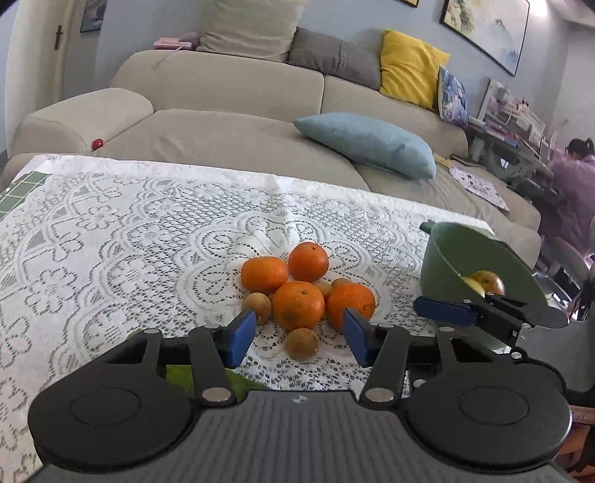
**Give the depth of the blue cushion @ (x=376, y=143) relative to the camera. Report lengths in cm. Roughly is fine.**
I'd estimate 75 centimetres.

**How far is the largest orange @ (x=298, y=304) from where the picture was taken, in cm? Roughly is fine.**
Looks like 23 centimetres.

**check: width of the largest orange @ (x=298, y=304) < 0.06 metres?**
Yes

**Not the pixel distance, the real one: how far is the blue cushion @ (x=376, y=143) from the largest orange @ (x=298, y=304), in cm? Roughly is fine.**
Around 67 centimetres.

